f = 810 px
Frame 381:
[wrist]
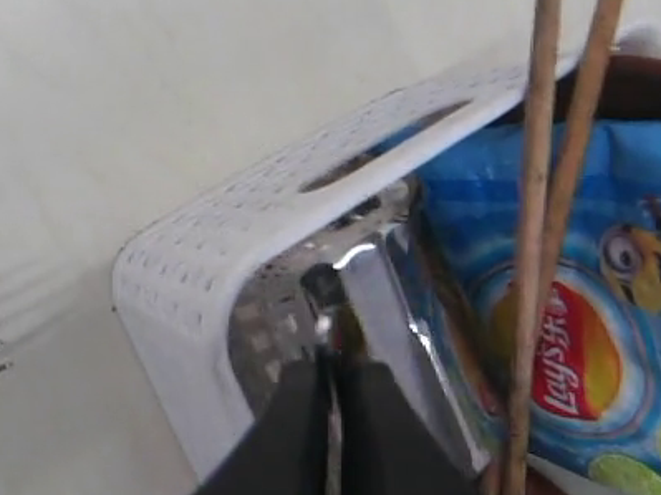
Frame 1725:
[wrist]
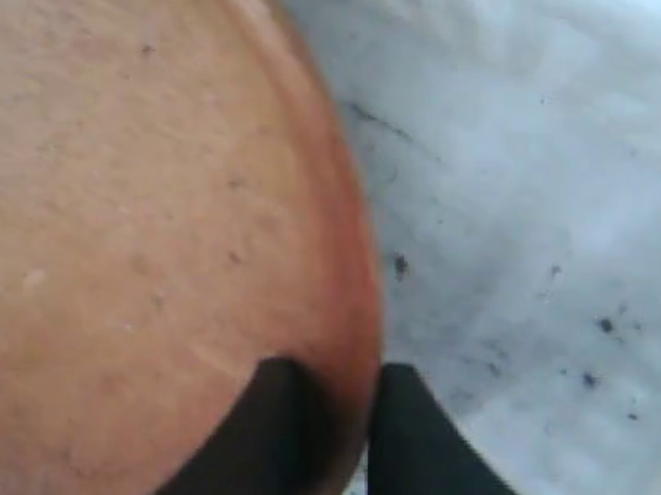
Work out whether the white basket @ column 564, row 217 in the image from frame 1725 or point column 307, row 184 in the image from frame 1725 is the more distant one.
The white basket @ column 564, row 217 in the image from frame 1725
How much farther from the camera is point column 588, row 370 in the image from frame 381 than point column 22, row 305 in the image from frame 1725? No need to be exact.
8 cm
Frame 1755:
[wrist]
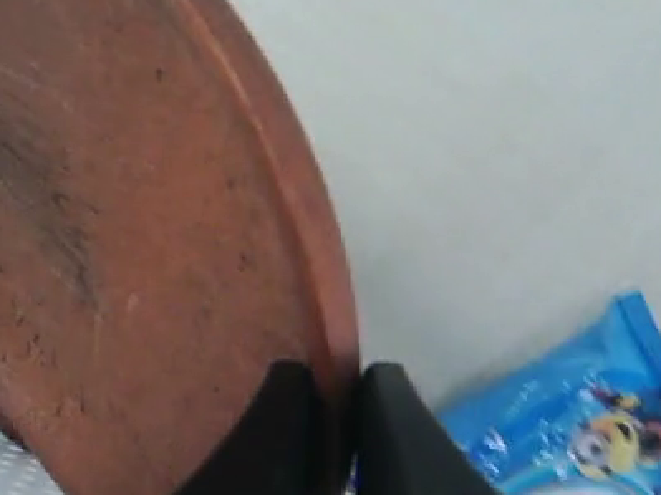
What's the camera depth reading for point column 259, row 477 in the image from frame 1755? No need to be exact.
8 cm
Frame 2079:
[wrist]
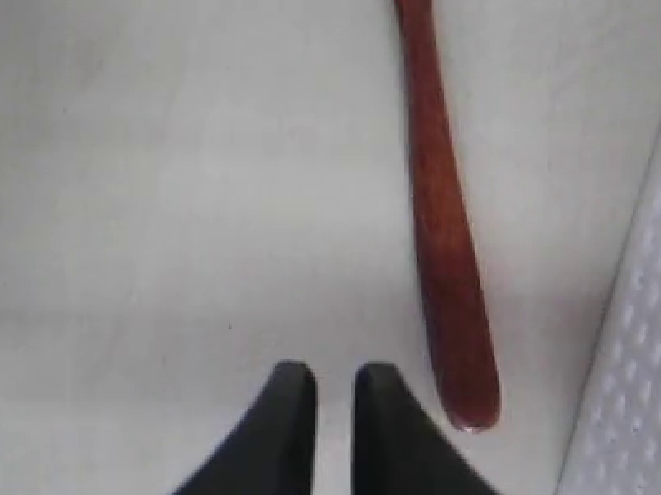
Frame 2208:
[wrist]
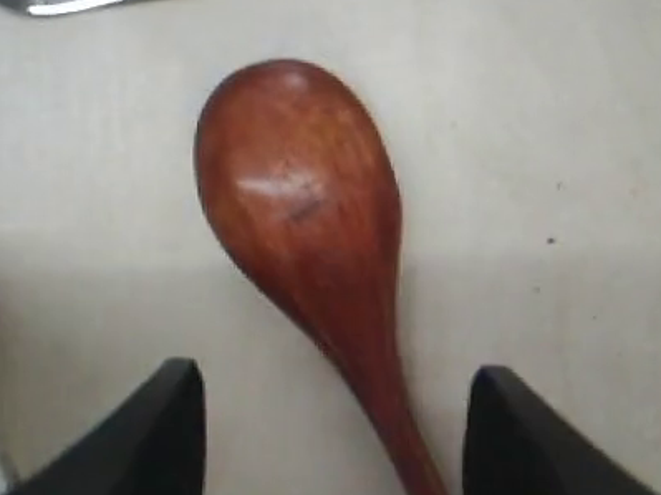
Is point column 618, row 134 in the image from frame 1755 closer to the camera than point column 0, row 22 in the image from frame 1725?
No
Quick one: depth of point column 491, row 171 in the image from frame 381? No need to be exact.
22 cm
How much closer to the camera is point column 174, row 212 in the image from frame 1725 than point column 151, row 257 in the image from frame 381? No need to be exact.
8 cm
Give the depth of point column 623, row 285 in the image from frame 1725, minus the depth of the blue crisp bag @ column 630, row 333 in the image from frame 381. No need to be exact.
-6 cm
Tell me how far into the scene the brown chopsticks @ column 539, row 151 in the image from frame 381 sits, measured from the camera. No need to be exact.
19 cm
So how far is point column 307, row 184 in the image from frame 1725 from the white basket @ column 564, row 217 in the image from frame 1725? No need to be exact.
6 cm
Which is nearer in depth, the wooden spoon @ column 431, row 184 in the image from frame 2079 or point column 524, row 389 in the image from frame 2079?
The wooden spoon @ column 431, row 184 in the image from frame 2079
